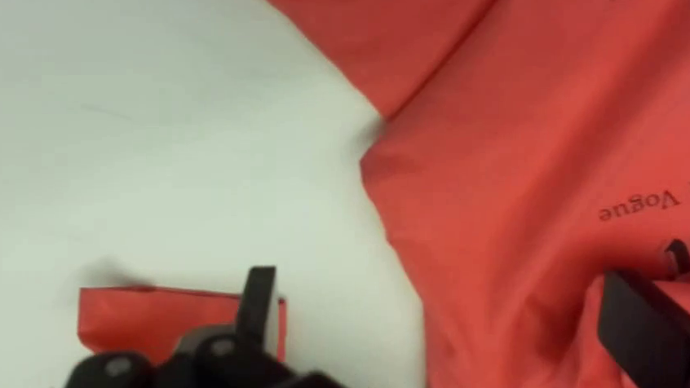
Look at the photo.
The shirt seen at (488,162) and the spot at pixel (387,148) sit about 4.3 centimeters from each other.
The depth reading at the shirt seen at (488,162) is 25.6 centimeters.
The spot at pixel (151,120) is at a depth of 26.8 centimeters.
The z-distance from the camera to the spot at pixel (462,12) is 23.4 centimeters.
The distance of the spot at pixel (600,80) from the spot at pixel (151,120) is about 18.9 centimeters.
